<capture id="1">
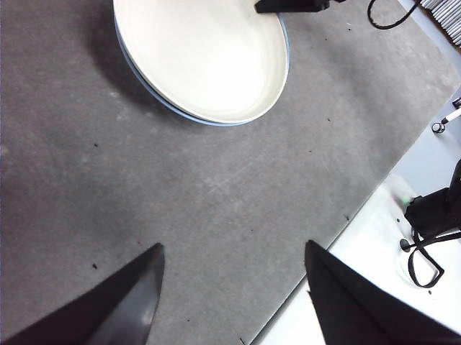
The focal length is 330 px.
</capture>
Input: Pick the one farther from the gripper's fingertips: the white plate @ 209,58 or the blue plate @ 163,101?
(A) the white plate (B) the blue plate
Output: (A) the white plate
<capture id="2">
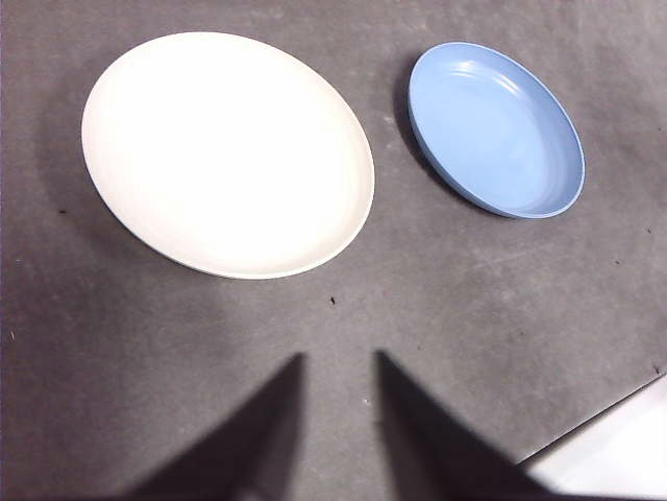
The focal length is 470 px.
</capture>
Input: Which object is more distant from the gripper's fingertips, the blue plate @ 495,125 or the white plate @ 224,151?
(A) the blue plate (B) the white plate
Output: (A) the blue plate
